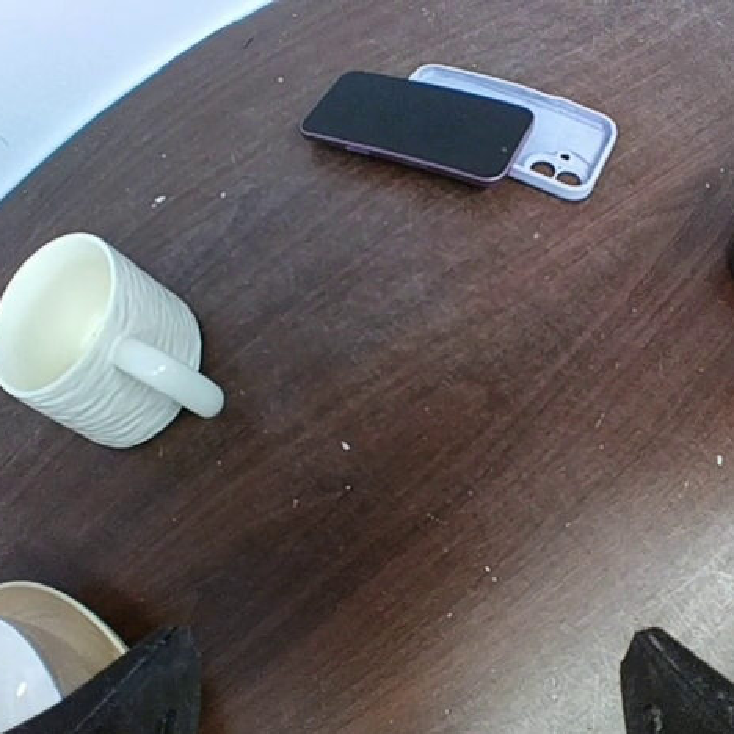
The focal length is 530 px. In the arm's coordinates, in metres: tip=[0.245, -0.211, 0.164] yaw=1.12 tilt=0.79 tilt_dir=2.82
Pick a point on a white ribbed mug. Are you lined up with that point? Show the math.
White ribbed mug: at (94, 344)
Going straight down, the gripper lands at: (451, 615)
Error right in the picture ≈ -0.152 m
Error up in the picture ≈ 0.109 m
Picture right, in the arm's axes = (cos(yaw), sin(yaw)) = (cos(1.12), sin(1.12)) = (0.436, 0.900)
Picture up, in the arm's axes = (-sin(yaw), cos(yaw)) = (-0.900, 0.436)
Move = error right × picture right + error up × picture up = -0.152 × (0.436, 0.900) + 0.109 × (-0.900, 0.436) = (-0.164, -0.089) m
Target = tip + move = (0.245, -0.211) + (-0.164, -0.089) = (0.081, -0.300) m
Distance to move = √((-0.164)² + (-0.089)²) = 0.187 m
Lined up (within 0.02 m)? 0.187 ≥ 0.02, so no
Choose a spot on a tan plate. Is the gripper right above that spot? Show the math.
Tan plate: at (72, 642)
Going straight down, the gripper lands at: (451, 615)
Error right in the picture ≈ -0.200 m
Error up in the picture ≈ -0.034 m
Picture right, in the arm's axes = (cos(yaw), sin(yaw)) = (cos(1.12), sin(1.12)) = (0.436, 0.900)
Picture up, in the arm's axes = (-sin(yaw), cos(yaw)) = (-0.900, 0.436)
Move = error right × picture right + error up × picture up = -0.200 × (0.436, 0.900) + (-0.034) × (-0.900, 0.436) = (-0.057, -0.195) m
Target = tip + move = (0.245, -0.211) + (-0.057, -0.195) = (0.188, -0.406) m
Distance to move = √((-0.057)² + (-0.195)²) = 0.203 m
Lined up (within 0.02 m)? 0.203 ≥ 0.02, so no
